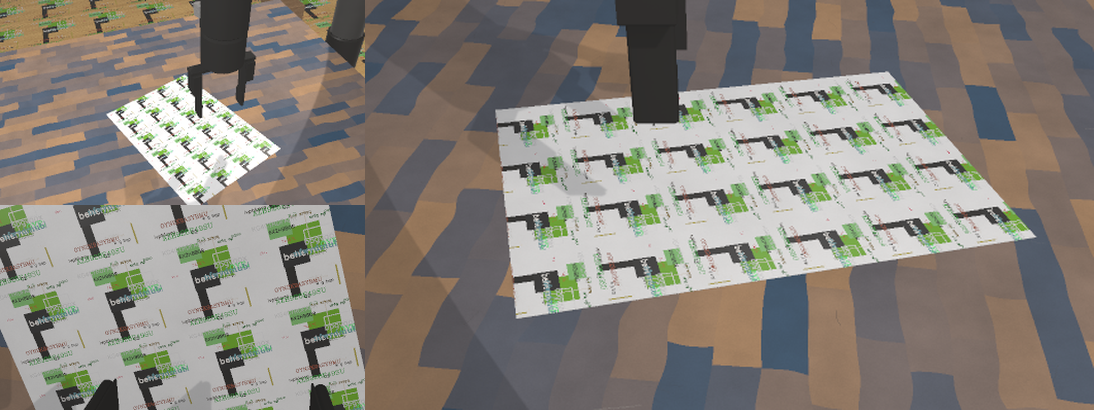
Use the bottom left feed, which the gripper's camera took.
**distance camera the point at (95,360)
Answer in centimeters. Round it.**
25 centimeters

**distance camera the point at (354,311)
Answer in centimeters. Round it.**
22 centimeters

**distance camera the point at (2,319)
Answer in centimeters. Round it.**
25 centimeters

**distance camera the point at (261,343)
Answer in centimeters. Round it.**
23 centimeters

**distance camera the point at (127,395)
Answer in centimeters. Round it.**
26 centimeters

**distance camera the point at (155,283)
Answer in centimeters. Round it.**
23 centimeters

